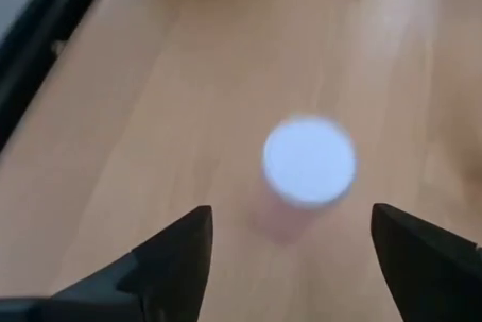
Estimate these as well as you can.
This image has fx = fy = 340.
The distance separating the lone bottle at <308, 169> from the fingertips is 2.9 cm.
